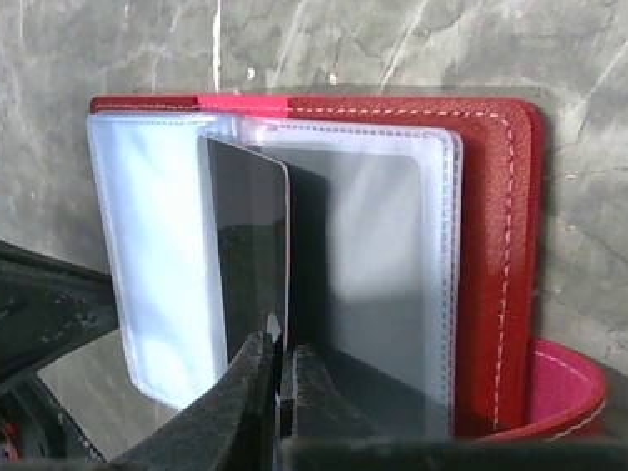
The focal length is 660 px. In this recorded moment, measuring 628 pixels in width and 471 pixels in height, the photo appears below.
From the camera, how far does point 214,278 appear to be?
0.175m

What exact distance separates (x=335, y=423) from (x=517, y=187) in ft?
0.160

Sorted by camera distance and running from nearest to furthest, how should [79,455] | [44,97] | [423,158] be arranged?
1. [423,158]
2. [44,97]
3. [79,455]

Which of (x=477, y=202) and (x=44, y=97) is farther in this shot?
(x=44, y=97)

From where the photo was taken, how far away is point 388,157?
122mm

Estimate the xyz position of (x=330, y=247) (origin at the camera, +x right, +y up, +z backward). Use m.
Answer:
(0.004, -0.003, -0.140)

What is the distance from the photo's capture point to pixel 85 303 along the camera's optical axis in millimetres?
224

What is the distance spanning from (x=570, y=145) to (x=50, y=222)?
0.805ft

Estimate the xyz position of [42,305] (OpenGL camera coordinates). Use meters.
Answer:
(-0.092, -0.024, -0.219)

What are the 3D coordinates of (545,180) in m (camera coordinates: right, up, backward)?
(0.038, 0.009, -0.108)

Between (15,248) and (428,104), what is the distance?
16.3 cm

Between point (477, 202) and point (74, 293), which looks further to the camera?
point (74, 293)

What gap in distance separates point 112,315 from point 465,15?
0.539 feet

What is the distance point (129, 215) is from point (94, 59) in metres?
0.061

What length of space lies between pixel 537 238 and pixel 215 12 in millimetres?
100

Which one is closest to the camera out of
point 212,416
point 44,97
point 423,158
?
point 212,416

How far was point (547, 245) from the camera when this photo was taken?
110 millimetres

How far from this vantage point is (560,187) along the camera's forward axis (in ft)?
0.349

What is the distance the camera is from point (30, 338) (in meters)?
0.221

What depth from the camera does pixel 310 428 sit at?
90 mm

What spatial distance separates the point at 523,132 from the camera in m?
0.105

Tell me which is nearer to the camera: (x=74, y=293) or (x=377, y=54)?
(x=377, y=54)

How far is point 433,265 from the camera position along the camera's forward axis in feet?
0.391
